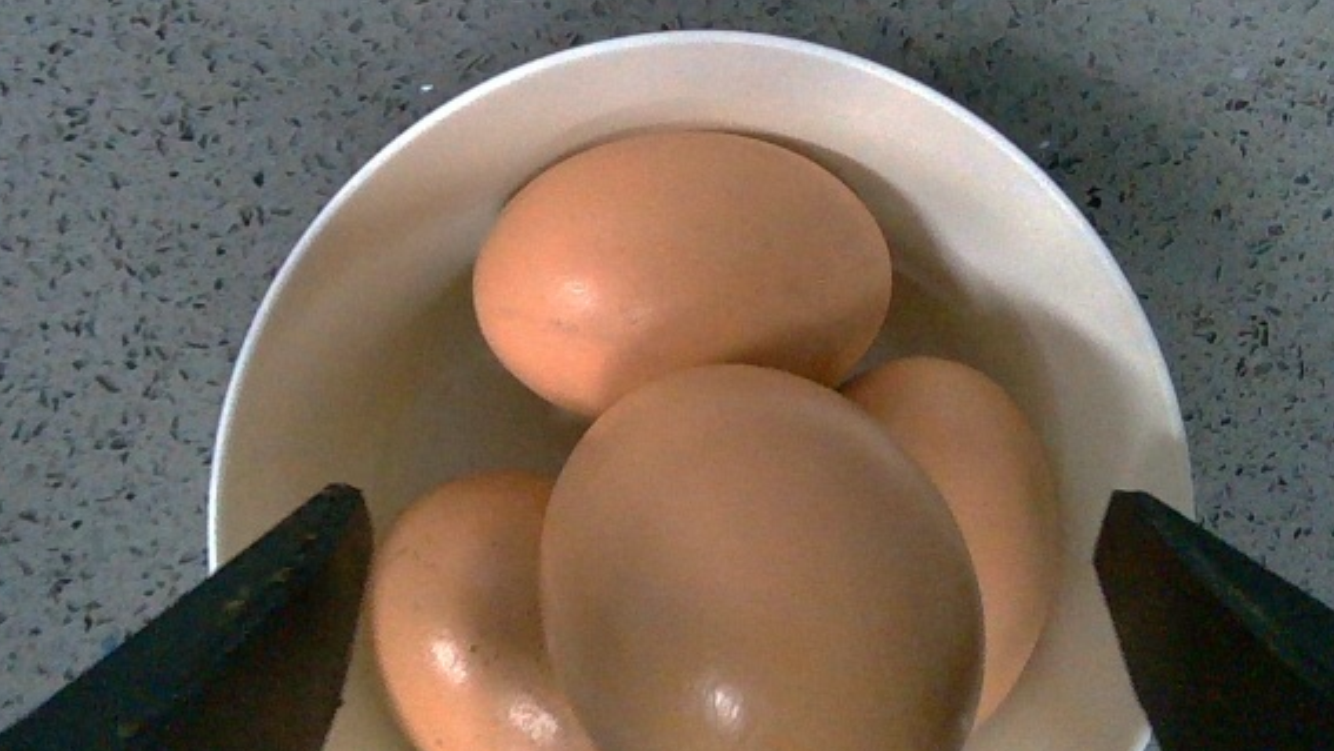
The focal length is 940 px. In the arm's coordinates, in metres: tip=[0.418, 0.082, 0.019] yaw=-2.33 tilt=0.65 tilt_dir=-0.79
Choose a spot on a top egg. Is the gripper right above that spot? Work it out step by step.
Top egg: pixel (765, 606)
Going straight down, the gripper lands at: (714, 516)
Offset right in the image ≈ 0.001 m
Offset up in the image ≈ -0.006 m
Image right, in the arm's axes = (cos(yaw), sin(yaw)) = (cos(-2.33), sin(-2.33)) = (-0.688, -0.725)
Image up, in the arm's axes = (-sin(yaw), cos(yaw)) = (0.725, -0.688)
Move = offset right × image right + offset up × image up = 0.001 × (-0.688, -0.725) + (-0.006) × (0.725, -0.688) = (-0.005, 0.003) m
Goal = tip + move = (0.418, 0.082) + (-0.005, 0.003) = (0.413, 0.085) m
Length of the move = √((-0.005)² + 0.003²) = 0.006 m
Lined up (within 0.02 m)? 0.006 < 0.02, so yes
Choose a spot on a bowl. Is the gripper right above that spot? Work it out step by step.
Bowl: pixel (361, 246)
Going straight down, the gripper lands at: (714, 516)
Offset right in the image ≈ -0.042 m
Offset up in the image ≈ 0.030 m
Image right, in the arm's axes = (cos(yaw), sin(yaw)) = (cos(-2.33), sin(-2.33)) = (-0.688, -0.725)
Image up, in the arm's axes = (-sin(yaw), cos(yaw)) = (0.725, -0.688)
Move = offset right × image right + offset up × image up = -0.042 × (-0.688, -0.725) + 0.030 × (0.725, -0.688) = (0.051, 0.010) m
Goal = tip + move = (0.418, 0.082) + (0.051, 0.010) = (0.469, 0.092) m
Length of the move = √(0.051² + 0.010²) = 0.052 m
Lined up (within 0.02 m)? 0.052 ≥ 0.02, so no
